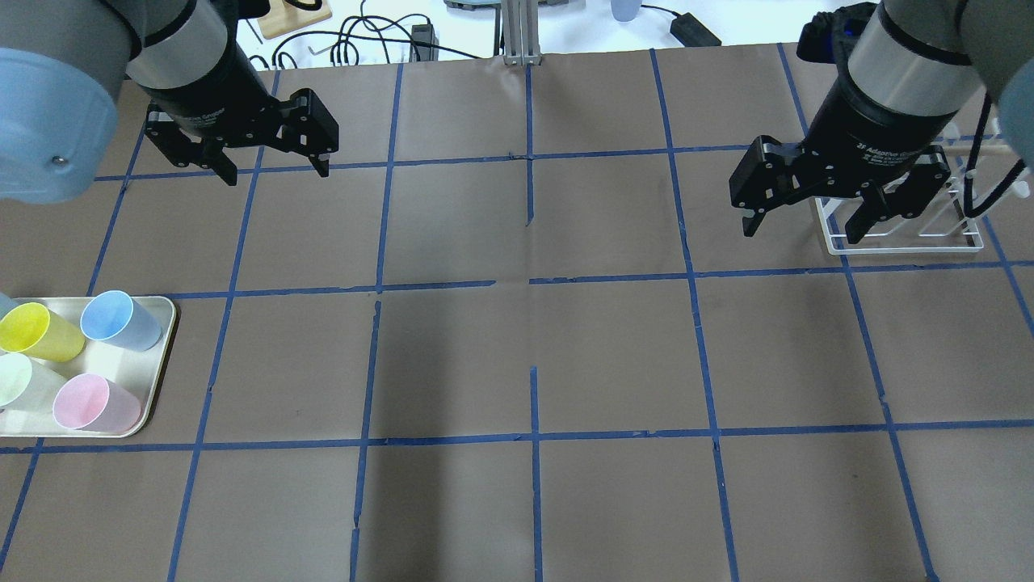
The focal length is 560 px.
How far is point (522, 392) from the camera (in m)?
0.81
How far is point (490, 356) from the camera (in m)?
0.84
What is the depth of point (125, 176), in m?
1.00
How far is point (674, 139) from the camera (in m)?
0.98
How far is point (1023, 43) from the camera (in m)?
0.24
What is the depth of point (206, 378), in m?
0.85
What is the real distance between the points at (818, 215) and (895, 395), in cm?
29.5
